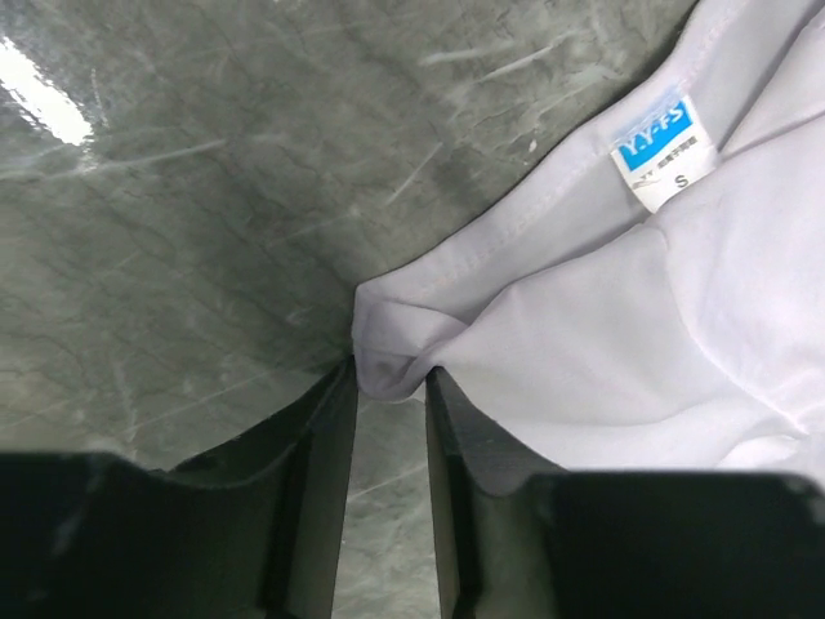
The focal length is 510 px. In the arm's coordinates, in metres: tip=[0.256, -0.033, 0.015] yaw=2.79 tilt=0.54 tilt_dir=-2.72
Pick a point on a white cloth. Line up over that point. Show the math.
White cloth: at (625, 338)
Going straight down, the gripper lands at: (380, 357)
Offset right in the picture ≈ 0.099 m
Offset up in the picture ≈ -0.015 m (as if seen from straight overhead; perspective puts the point's pixel above the landing spot)
Picture right, in the arm's axes = (cos(yaw), sin(yaw)) = (cos(2.79), sin(2.79)) = (-0.939, 0.344)
Picture up, in the arm's axes = (-sin(yaw), cos(yaw)) = (-0.344, -0.939)
Move = offset right × picture right + offset up × picture up = 0.099 × (-0.939, 0.344) + (-0.015) × (-0.344, -0.939) = (-0.088, 0.048) m
Target = tip + move = (0.256, -0.033) + (-0.088, 0.048) = (0.168, 0.015) m
Length of the move = √((-0.088)² + 0.048²) = 0.100 m
Lined up before moving (within 0.02 m)? 0.100 ≥ 0.02, so no
